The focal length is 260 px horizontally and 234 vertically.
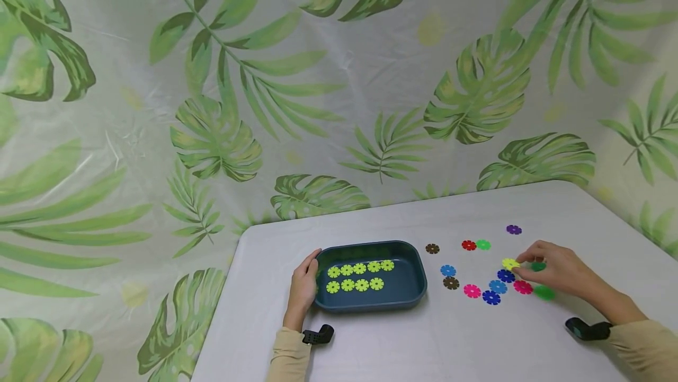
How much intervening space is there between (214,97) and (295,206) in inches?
15.78

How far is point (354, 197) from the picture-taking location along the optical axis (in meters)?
0.78

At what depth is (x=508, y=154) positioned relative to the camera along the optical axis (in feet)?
2.20

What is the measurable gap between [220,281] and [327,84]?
593 millimetres

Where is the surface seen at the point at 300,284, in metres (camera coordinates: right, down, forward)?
(-0.070, 0.215, 0.538)

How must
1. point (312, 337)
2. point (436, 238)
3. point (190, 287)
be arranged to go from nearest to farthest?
point (312, 337) → point (190, 287) → point (436, 238)

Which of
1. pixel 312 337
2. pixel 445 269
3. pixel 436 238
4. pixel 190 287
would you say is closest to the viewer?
pixel 312 337

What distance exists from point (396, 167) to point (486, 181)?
0.28 metres

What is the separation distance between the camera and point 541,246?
20.37 inches

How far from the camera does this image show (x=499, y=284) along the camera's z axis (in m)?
0.55

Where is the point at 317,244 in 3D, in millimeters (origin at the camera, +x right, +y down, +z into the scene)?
(-48, 162, 726)

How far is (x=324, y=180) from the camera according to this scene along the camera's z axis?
717 mm

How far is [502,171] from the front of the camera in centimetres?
72.1

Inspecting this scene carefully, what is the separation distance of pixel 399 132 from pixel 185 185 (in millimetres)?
514

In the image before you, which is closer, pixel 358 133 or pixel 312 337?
pixel 312 337

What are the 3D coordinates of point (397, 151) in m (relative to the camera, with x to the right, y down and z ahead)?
(0.162, -0.115, 0.653)

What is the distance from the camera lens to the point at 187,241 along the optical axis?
55.8 centimetres

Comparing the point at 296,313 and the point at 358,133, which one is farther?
the point at 358,133

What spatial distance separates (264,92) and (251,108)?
0.05 metres

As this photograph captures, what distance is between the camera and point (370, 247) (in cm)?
66.4

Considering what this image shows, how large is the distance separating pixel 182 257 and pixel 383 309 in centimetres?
44.3

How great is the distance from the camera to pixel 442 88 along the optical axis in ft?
1.75

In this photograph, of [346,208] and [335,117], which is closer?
[335,117]
